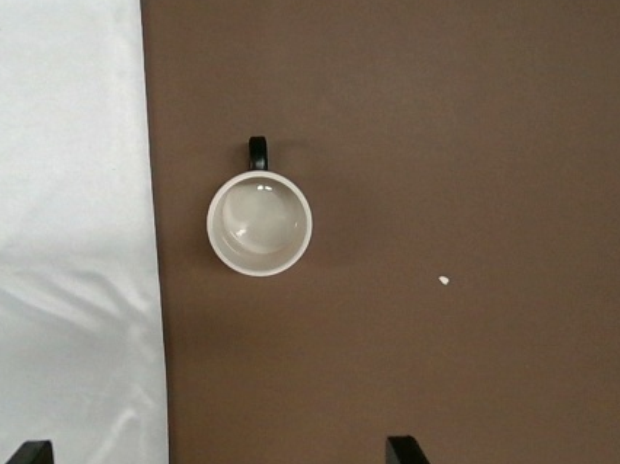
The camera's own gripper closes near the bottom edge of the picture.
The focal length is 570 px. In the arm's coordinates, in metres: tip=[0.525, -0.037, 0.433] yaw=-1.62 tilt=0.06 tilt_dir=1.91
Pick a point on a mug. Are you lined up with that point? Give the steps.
Mug: at (259, 224)
Spot straight below the gripper: (269, 241)
Offset right in the picture ≈ -0.010 m
Offset up in the picture ≈ 0.018 m
Picture right, in the arm's axes = (cos(yaw), sin(yaw)) = (cos(-1.62), sin(-1.62)) = (-0.049, -0.999)
Picture up, in the arm's axes = (-sin(yaw), cos(yaw)) = (0.999, -0.049)
Move = offset right × picture right + offset up × picture up = -0.010 × (-0.049, -0.999) + 0.018 × (0.999, -0.049) = (0.018, 0.009) m
New position = tip + move = (0.525, -0.037) + (0.018, 0.009) = (0.543, -0.028) m
Length of the move = √(0.018² + 0.009²) = 0.02012 m
Lined up (within 0.02 m)? 0.02012 ≥ 0.02, so no
